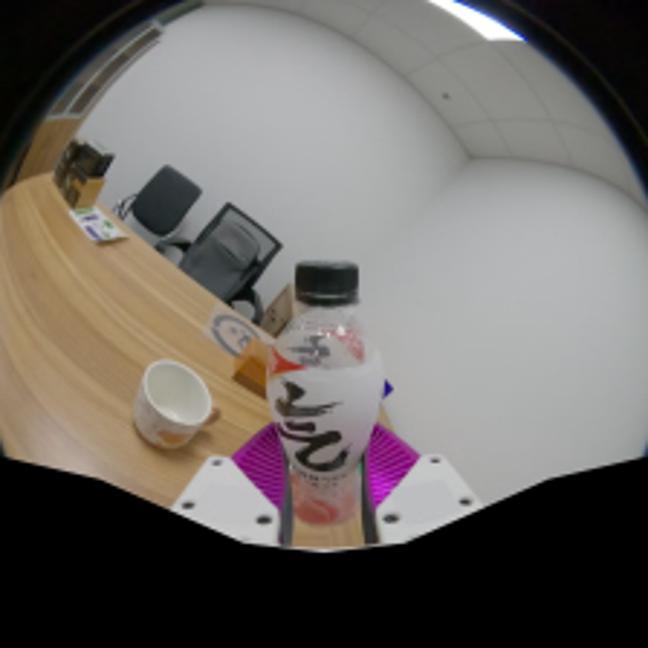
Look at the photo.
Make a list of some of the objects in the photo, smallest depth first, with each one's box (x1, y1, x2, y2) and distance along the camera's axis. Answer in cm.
1. white mug: [133, 359, 220, 448], 29.0 cm
2. orange box: [231, 338, 269, 399], 46.9 cm
3. black mesh office chair: [113, 165, 202, 237], 113.8 cm
4. black mesh office chair: [156, 202, 284, 324], 114.1 cm
5. cardboard box: [260, 284, 298, 336], 122.4 cm

